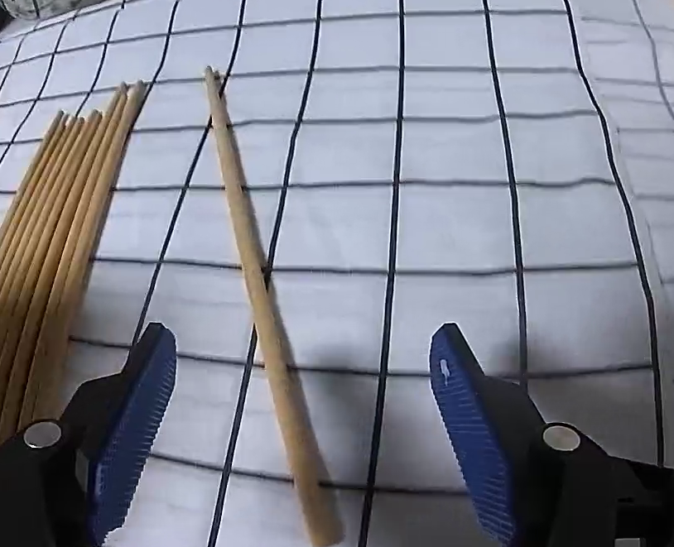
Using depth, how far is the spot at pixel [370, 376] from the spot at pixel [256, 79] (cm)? Somewhere around 16.6 cm.
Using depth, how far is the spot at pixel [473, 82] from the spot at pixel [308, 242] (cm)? Somewhere around 11.4 cm.
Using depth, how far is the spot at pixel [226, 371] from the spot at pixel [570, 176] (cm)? Somewhere around 15.2 cm.
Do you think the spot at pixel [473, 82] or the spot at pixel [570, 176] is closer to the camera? That would be the spot at pixel [570, 176].
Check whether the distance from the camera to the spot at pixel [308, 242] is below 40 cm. yes
